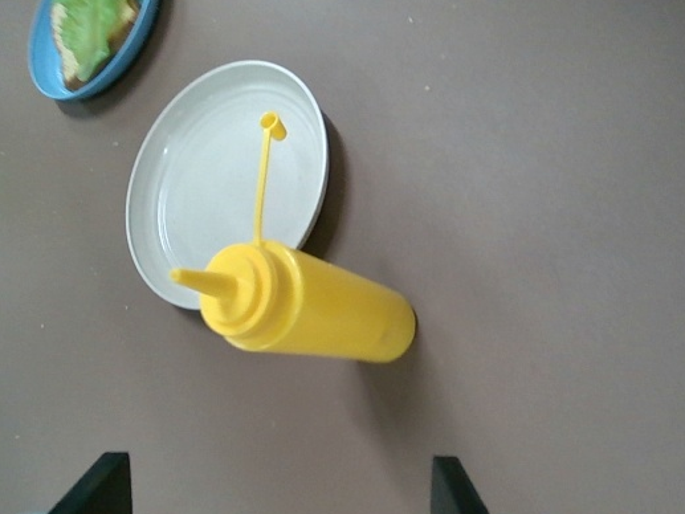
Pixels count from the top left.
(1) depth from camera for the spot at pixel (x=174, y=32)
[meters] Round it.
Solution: 0.50 m
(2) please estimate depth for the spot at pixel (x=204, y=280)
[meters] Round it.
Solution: 0.19 m
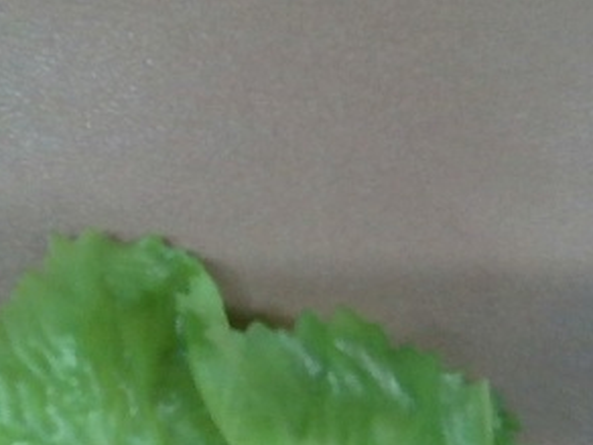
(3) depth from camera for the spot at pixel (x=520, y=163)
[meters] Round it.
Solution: 0.15 m
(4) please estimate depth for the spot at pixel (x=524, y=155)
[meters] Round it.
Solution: 0.15 m
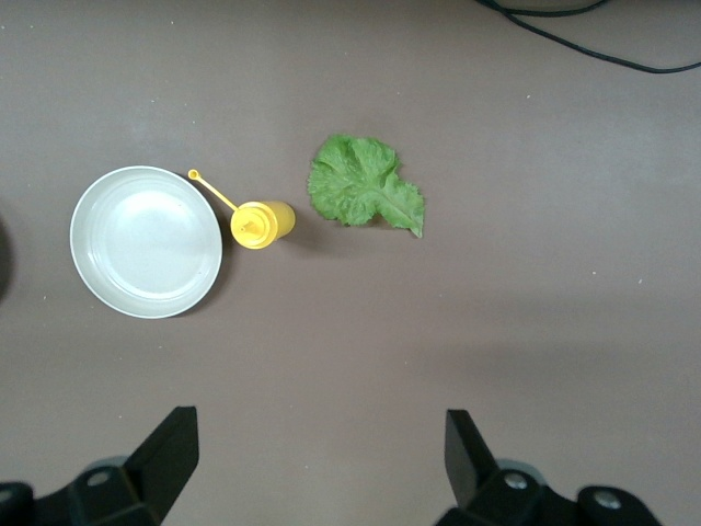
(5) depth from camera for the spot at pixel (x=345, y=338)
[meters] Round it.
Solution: 0.59 m
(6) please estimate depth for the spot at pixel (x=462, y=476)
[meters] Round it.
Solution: 0.13 m
